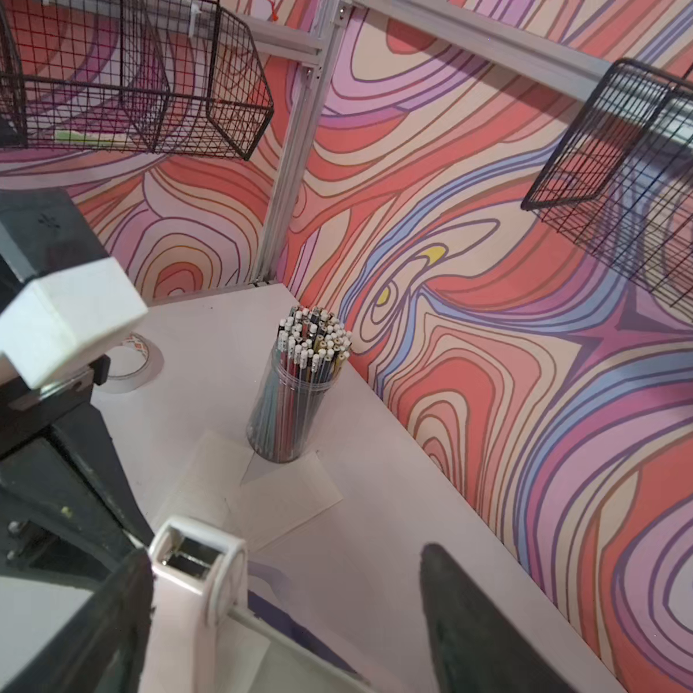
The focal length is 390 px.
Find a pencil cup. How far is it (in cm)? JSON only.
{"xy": [291, 393], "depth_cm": 44.0}
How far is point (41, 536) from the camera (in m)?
0.167
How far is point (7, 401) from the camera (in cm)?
15.6
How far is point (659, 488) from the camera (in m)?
0.407
